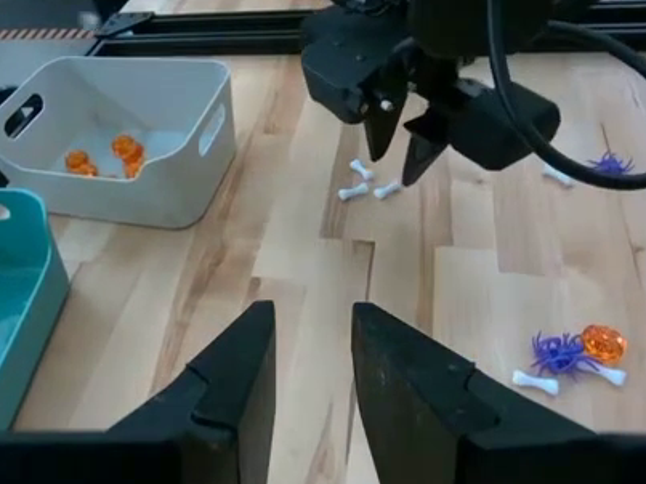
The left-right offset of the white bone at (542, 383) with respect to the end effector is 15.0 cm to the right.
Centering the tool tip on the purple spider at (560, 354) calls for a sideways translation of 16.5 cm to the right.
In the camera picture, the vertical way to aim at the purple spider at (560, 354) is down.
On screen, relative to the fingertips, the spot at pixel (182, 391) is lower.
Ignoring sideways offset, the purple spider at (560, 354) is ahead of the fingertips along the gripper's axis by 17.0 cm.
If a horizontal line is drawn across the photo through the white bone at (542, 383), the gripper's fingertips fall above it.
